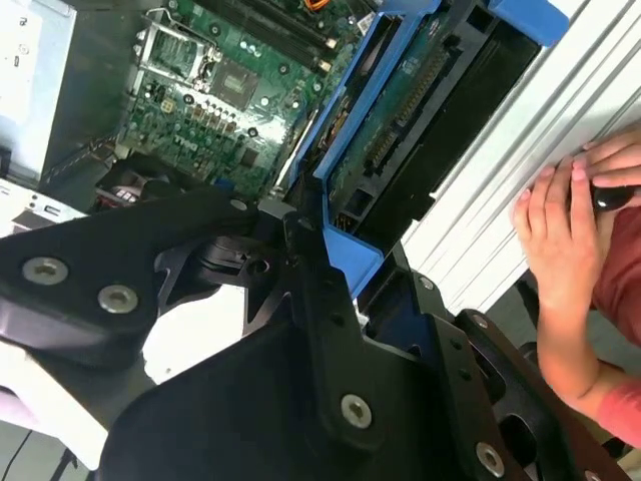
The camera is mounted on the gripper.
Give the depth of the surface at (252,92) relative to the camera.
0.417 m
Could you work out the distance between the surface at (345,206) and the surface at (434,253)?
0.438 m
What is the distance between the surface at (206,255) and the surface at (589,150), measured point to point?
0.495 m
